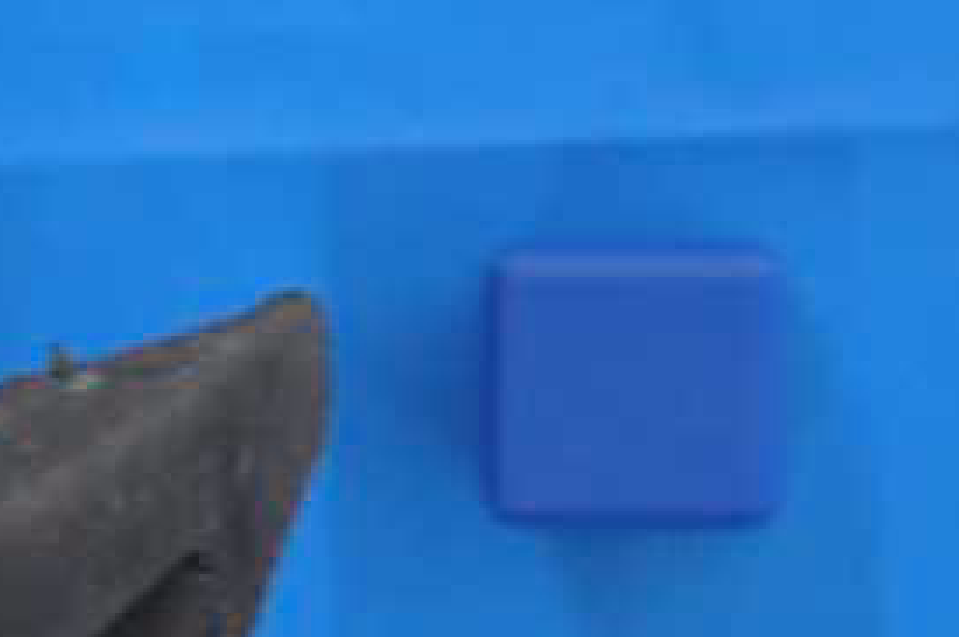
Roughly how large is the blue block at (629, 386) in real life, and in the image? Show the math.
Physical span ≈ 4.2 cm
Edge pixels: (484, 386), (785, 386)
Apparent span = 785 − 484 = 301 px
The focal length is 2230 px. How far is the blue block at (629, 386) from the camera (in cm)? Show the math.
Depth = focal length × physical span ÷ apparent span = 2230 × 4.2 ÷ 301 = 31.1 cm
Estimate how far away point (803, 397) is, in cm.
35.3
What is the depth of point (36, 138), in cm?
35.8
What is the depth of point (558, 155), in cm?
35.5
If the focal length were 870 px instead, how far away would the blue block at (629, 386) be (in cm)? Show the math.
Depth = focal length × physical span ÷ apparent span = 870 × 4.2 ÷ 301 = 12.1 cm
